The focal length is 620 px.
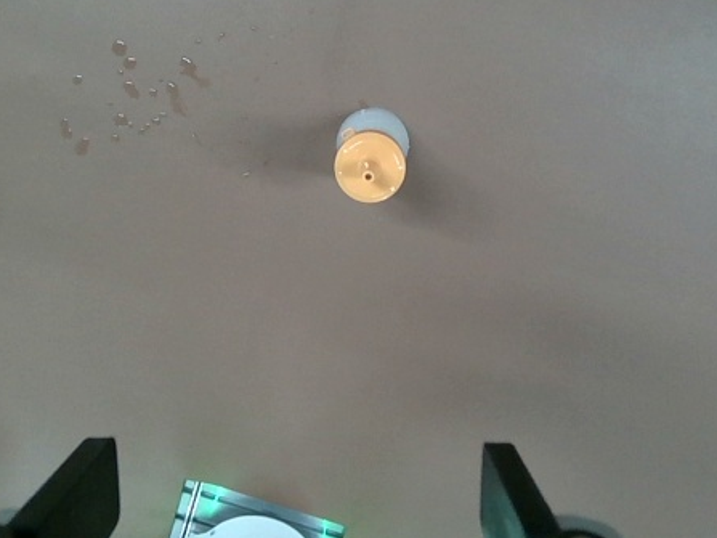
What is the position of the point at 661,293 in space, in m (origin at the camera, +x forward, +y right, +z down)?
(0.645, 0.312, 0.024)

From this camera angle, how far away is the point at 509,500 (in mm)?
126

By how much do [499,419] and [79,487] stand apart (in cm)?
61.6

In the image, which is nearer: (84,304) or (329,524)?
(84,304)

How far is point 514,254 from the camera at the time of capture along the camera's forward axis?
63.8 cm

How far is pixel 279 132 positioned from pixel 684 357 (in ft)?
1.58

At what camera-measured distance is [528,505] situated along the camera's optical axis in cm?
12.2

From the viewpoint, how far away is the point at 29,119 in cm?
61.0

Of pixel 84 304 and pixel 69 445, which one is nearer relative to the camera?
pixel 84 304

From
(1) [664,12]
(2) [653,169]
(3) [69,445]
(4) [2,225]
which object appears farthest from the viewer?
(3) [69,445]

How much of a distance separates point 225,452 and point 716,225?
578 mm

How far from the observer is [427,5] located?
566 mm

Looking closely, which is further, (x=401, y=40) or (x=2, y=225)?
(x=2, y=225)

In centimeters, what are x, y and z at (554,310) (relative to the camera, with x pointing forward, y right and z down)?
(65.5, 20.4, 4.3)

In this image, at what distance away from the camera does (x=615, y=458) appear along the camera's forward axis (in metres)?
0.71

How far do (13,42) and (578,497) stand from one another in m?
0.77

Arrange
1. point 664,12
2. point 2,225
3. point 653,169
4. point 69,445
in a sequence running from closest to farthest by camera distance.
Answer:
1. point 664,12
2. point 653,169
3. point 2,225
4. point 69,445

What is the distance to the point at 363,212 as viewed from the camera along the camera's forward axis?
0.63 metres

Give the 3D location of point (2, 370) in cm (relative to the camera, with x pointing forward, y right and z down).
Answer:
(69.8, -40.3, 11.4)

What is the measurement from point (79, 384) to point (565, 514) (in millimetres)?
573

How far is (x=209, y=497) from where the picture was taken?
0.74 metres

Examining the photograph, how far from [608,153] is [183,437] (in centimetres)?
55.1

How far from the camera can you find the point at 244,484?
73.4cm
